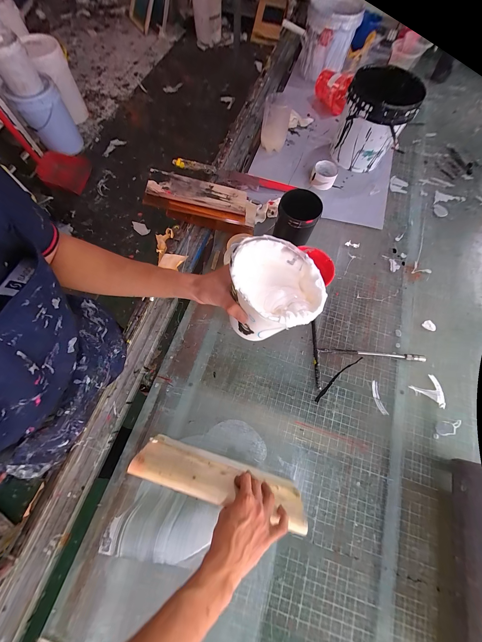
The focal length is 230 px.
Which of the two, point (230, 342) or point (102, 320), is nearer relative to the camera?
point (102, 320)

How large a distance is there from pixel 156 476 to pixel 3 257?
384 millimetres

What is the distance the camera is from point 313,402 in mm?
546

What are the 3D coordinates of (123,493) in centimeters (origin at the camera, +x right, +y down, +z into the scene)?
(-24.6, 36.0, 47.4)

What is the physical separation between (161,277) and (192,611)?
0.413 metres

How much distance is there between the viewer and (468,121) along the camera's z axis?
0.798 meters

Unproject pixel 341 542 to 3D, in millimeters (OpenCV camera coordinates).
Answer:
(204, 451, 461)

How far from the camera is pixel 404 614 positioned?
42.7 centimetres

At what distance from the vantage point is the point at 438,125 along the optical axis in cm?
78.8

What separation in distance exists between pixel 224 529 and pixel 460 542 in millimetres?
452

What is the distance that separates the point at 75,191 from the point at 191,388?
1989mm

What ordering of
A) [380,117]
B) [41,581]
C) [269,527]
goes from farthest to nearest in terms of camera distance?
[380,117] → [41,581] → [269,527]

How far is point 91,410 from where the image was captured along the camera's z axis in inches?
15.78

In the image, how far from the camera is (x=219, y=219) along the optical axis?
25.92 inches

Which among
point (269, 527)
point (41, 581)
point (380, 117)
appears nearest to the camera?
point (269, 527)

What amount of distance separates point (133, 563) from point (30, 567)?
0.190 m

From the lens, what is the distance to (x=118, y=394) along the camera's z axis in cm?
53.4

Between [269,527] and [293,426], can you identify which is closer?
[269,527]

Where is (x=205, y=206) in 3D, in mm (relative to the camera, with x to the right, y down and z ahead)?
(-103, -331, 653)

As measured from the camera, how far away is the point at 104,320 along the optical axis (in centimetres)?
49.0

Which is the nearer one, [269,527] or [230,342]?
[269,527]

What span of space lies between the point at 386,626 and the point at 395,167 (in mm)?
1143

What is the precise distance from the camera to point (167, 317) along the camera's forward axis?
612 millimetres
